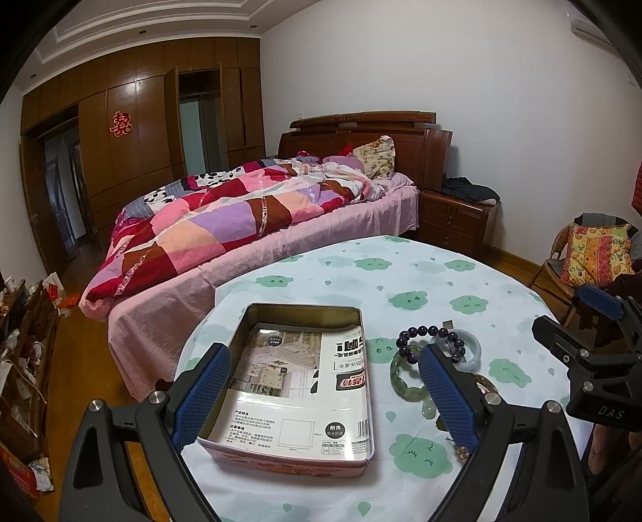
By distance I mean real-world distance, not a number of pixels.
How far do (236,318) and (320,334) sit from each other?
0.426ft

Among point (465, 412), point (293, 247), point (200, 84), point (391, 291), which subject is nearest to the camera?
point (465, 412)

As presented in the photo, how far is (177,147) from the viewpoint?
225.4cm

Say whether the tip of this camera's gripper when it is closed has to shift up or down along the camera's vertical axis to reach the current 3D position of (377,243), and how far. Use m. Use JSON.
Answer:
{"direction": "up", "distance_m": 0.109}

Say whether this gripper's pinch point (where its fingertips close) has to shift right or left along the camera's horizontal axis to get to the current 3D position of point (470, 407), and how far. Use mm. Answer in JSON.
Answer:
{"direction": "right", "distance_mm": 48}

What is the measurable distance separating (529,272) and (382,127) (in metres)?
1.651

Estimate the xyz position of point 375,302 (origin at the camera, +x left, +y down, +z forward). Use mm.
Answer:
(-80, 40, 377)

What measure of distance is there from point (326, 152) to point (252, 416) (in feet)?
7.746

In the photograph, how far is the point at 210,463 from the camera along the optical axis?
163 millimetres

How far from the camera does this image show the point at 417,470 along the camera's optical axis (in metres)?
0.160

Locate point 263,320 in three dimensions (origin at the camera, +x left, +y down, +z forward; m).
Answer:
(0.083, 0.059, 0.329)

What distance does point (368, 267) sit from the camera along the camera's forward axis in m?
0.457

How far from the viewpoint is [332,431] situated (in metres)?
0.203

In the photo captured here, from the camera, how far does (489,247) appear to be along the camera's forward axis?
1.614 meters

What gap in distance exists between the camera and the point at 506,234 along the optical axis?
4.889 ft

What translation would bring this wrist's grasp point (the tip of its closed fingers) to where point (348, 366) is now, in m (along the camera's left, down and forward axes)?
(-0.029, 0.069, 0.143)

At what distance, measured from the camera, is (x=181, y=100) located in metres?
2.534

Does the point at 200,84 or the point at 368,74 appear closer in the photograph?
the point at 368,74

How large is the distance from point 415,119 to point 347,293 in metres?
1.792

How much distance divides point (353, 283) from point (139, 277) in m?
0.715

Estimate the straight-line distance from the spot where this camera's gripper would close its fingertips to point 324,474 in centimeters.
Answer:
13.0

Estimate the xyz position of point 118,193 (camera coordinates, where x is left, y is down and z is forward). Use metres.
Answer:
(2.440, -0.989, 2.051)

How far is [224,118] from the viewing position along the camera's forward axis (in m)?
2.579

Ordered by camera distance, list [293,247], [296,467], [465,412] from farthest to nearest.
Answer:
1. [293,247]
2. [296,467]
3. [465,412]

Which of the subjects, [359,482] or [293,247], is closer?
[359,482]

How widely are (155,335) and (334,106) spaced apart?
2547 millimetres

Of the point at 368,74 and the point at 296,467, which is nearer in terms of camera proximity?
the point at 296,467
